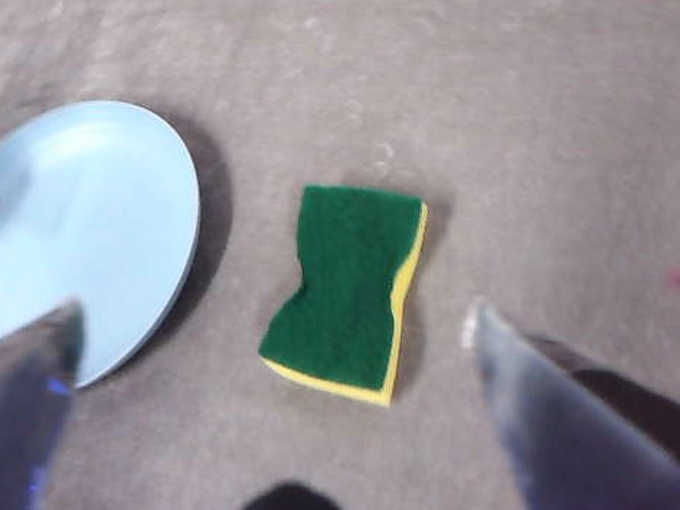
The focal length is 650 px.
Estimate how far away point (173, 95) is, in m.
0.47
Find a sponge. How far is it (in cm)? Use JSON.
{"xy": [345, 288], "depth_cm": 32.3}
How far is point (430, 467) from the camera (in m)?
0.31
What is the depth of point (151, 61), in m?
0.49
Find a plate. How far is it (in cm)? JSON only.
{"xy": [84, 229], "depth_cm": 44.1}
